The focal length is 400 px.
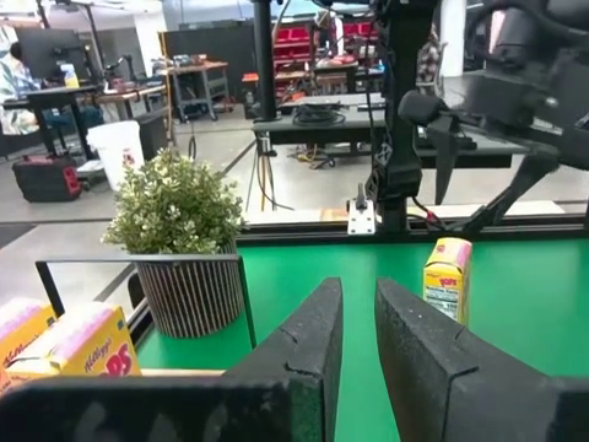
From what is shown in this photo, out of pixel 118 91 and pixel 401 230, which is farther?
pixel 118 91

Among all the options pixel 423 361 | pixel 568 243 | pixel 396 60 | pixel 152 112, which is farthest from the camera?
pixel 152 112

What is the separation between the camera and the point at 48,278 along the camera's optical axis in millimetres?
402

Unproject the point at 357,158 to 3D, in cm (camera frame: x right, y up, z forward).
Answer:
(65.6, 63.5, 406.2)

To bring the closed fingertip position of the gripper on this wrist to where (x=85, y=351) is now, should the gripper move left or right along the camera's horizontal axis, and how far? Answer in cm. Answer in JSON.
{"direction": "left", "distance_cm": 16.6}

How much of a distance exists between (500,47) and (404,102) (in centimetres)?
9.7

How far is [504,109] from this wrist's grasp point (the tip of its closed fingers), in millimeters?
283

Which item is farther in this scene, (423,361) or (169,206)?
(169,206)

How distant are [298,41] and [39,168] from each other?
3.255 m

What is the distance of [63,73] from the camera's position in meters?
3.771

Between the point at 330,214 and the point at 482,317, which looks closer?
the point at 482,317

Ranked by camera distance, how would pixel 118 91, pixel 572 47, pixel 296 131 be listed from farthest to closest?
pixel 118 91 > pixel 296 131 > pixel 572 47

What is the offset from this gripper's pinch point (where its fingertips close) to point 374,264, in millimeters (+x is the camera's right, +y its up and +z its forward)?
(118, -53, 551)

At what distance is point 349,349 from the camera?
482 millimetres

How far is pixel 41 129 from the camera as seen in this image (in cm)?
377.4

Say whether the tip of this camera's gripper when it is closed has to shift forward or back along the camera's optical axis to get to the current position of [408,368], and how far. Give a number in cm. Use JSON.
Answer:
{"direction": "back", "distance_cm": 3.4}

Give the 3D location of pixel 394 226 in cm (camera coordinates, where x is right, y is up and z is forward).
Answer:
(18.5, -1.0, 72.0)

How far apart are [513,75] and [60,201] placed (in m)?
4.123

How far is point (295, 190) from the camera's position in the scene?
134.03 inches

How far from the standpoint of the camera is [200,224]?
0.487m

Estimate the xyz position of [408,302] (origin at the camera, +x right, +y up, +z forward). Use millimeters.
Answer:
(25, -18, 87)

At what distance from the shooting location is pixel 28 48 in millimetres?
3614

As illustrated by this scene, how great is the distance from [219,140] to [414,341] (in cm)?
500.3

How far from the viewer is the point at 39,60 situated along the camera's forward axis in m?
3.669

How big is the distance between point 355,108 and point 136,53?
4.701 meters

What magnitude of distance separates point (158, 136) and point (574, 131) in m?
4.596

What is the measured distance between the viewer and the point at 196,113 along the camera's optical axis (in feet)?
18.507
